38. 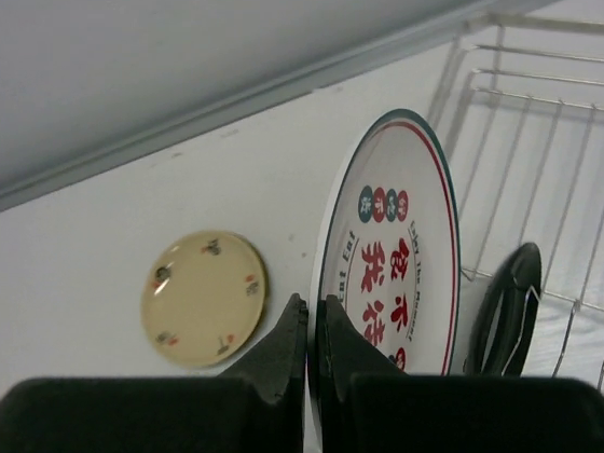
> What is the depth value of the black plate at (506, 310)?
about 279 mm
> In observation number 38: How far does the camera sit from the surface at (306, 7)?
about 493 mm
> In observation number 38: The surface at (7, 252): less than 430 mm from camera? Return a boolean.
false
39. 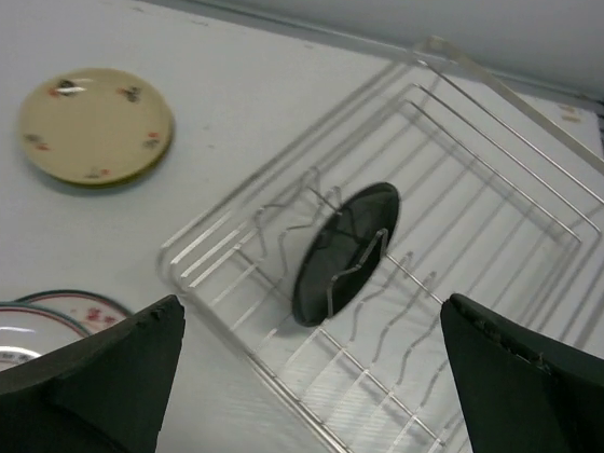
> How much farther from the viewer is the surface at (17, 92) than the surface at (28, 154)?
about 66 mm
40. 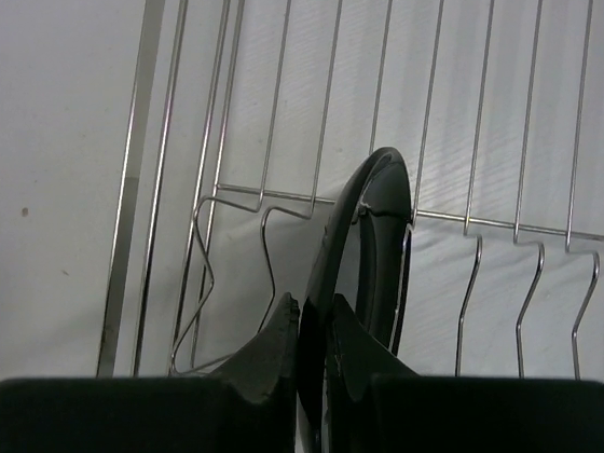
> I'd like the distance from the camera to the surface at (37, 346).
about 261 mm
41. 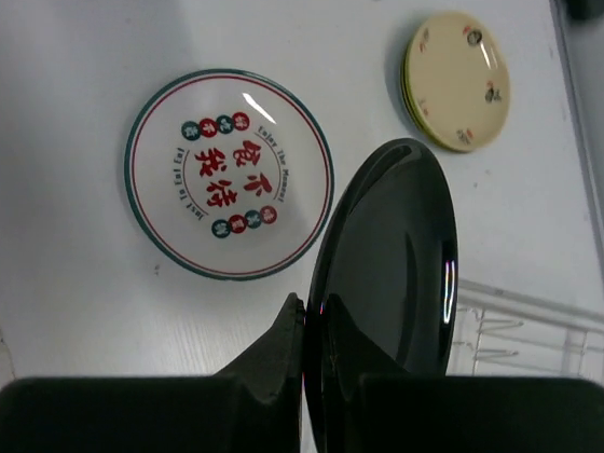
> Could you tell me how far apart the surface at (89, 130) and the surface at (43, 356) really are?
about 173 mm
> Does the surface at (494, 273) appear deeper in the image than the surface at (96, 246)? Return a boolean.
true
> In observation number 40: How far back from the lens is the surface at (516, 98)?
about 262 mm
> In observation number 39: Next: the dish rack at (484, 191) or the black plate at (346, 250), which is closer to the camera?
the black plate
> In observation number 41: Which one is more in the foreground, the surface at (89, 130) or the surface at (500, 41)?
the surface at (89, 130)
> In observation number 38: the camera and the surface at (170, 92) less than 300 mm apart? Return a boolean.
false
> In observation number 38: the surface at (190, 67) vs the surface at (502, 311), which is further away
the surface at (190, 67)
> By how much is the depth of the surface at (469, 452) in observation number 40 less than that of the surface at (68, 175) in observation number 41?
296 mm
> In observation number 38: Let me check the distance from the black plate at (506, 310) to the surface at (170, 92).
about 495 mm
